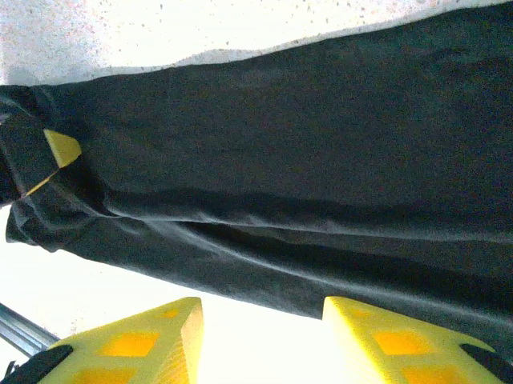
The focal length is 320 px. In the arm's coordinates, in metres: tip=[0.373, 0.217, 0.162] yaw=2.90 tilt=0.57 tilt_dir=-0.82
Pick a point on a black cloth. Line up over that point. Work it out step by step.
Black cloth: at (282, 180)
Going straight down, the gripper lands at: (358, 217)
Error right in the picture ≈ -0.058 m
Error up in the picture ≈ 0.023 m
Picture right, in the arm's axes = (cos(yaw), sin(yaw)) = (cos(2.90), sin(2.90)) = (-0.971, 0.239)
Picture up, in the arm's axes = (-sin(yaw), cos(yaw)) = (-0.239, -0.971)
Move = error right × picture right + error up × picture up = -0.058 × (-0.971, 0.239) + 0.023 × (-0.239, -0.971) = (0.051, -0.036) m
New position = tip + move = (0.373, 0.217) + (0.051, -0.036) = (0.424, 0.181) m
Distance to move = √(0.051² + (-0.036)²) = 0.062 m
Lined up already (within 0.02 m)? 0.062 ≥ 0.02, so no
